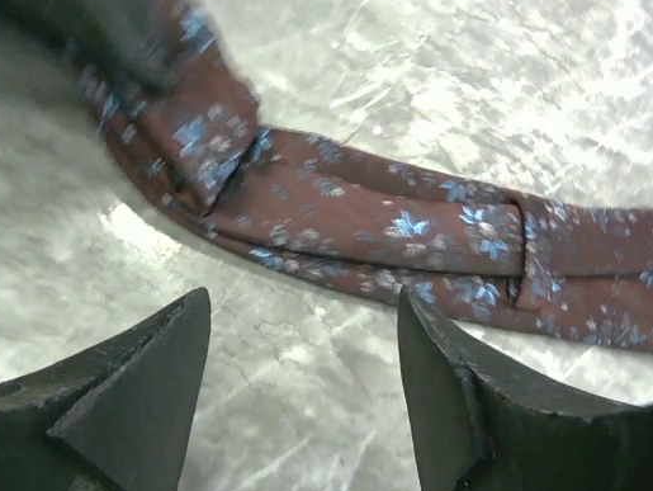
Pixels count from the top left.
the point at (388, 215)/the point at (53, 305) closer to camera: point at (53, 305)
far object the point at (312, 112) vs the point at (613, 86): point at (613, 86)
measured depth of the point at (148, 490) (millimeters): 95
